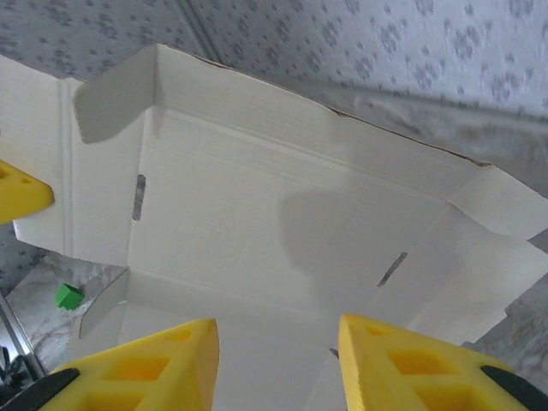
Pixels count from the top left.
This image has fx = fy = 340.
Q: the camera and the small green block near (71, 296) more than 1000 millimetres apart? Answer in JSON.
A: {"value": false}
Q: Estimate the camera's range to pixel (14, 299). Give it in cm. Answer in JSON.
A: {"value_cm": 65.8}
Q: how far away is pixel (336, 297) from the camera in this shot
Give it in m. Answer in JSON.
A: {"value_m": 0.259}
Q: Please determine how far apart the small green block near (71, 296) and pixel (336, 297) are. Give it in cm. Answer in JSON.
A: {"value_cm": 51.9}
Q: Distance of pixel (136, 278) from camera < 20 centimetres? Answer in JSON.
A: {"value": false}
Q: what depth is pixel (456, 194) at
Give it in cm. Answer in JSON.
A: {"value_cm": 20.3}
